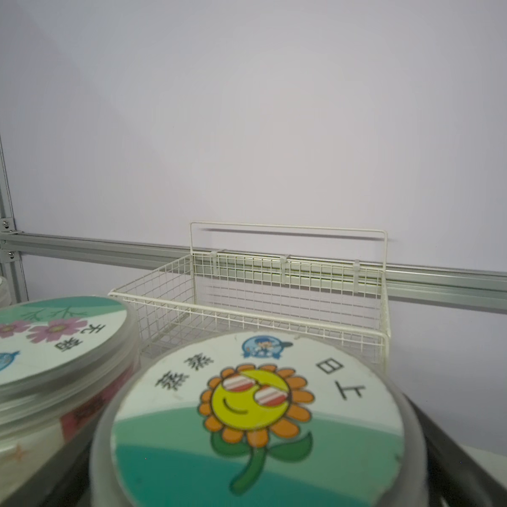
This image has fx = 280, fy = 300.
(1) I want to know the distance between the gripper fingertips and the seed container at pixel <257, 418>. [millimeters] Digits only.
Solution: 27
